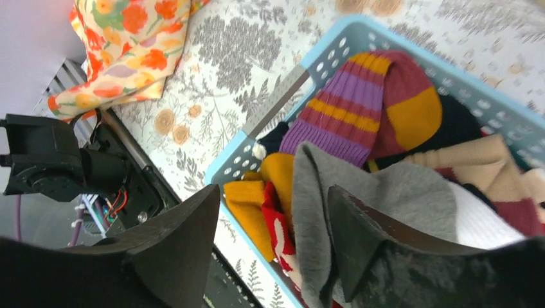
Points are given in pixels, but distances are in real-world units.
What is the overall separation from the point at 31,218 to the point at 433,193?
0.621m

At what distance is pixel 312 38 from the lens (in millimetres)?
344

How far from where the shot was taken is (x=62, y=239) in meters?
0.446

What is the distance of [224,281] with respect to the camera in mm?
328

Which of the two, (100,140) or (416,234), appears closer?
(416,234)

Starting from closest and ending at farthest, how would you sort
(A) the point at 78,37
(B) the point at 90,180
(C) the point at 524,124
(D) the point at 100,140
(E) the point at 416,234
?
1. (E) the point at 416,234
2. (C) the point at 524,124
3. (B) the point at 90,180
4. (D) the point at 100,140
5. (A) the point at 78,37

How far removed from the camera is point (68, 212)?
1.495ft

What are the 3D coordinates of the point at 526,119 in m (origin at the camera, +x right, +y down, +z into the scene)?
(0.165, -0.025, 0.180)

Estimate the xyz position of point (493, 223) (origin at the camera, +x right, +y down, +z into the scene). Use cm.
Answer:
(13.0, 4.0, 16.4)

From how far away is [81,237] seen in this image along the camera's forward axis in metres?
0.432

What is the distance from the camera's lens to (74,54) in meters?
0.553

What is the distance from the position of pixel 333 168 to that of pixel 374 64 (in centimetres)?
10.3

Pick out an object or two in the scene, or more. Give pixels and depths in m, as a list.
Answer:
- basket [334, 38]: 0.242 m
- grey sock [398, 192]: 0.174 m

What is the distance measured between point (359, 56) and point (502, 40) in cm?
15.2

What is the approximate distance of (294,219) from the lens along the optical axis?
0.150m

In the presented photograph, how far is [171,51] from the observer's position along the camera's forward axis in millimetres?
408

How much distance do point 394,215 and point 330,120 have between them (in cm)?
11.3

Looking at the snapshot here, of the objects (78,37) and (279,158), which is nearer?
(279,158)
